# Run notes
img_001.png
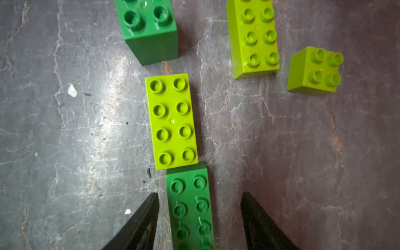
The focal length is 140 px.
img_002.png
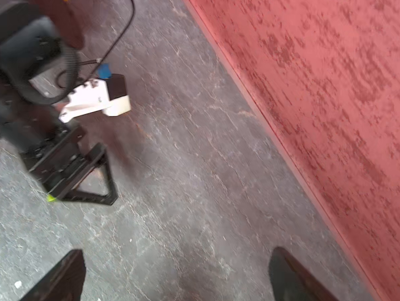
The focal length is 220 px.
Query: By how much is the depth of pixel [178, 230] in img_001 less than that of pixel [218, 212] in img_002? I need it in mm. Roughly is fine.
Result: 312 millimeters
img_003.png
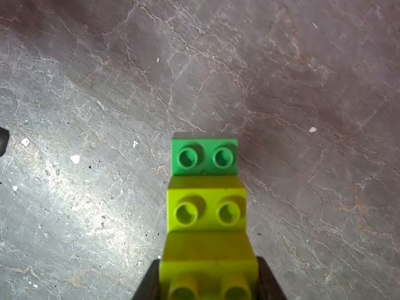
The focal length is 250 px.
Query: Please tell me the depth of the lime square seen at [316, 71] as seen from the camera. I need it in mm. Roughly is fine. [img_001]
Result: 112 millimeters
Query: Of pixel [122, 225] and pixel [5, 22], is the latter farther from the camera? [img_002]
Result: no
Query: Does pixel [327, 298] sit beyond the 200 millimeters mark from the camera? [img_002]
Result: no
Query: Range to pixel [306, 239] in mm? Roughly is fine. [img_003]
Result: 272 millimeters
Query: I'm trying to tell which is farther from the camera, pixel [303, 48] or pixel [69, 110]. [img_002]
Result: pixel [303, 48]
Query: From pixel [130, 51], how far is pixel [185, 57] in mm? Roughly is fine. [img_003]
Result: 53 millimeters
